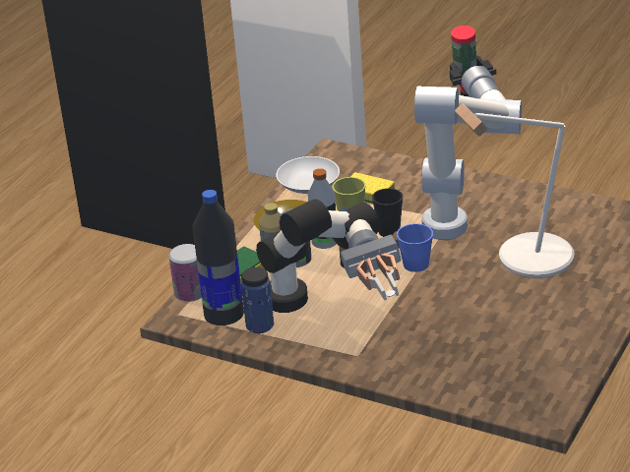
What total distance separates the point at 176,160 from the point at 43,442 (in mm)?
994

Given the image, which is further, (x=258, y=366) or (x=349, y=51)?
(x=349, y=51)

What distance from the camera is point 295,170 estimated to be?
404.0cm

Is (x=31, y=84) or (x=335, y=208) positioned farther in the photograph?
(x=31, y=84)

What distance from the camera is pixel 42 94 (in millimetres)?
6089

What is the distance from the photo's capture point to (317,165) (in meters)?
4.044

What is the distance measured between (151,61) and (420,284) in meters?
1.498

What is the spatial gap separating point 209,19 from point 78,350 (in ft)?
7.040

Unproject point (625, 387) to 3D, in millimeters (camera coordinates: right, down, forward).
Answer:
(844, 413, 4459)

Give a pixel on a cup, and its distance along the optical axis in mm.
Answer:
[388, 209], 3736 mm

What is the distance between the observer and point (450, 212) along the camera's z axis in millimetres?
3749

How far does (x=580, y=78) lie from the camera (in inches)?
233.02

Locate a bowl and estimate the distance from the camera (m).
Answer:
(302, 172), 4.040 m

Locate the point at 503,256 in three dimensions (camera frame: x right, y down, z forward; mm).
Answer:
(421, 45, 3667)

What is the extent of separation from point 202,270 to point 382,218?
49.2cm

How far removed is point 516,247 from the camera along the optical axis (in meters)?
3.693

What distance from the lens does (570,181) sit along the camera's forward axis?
17.540 ft

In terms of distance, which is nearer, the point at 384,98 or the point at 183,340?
the point at 183,340

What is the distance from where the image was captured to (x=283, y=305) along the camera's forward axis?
3.556 m
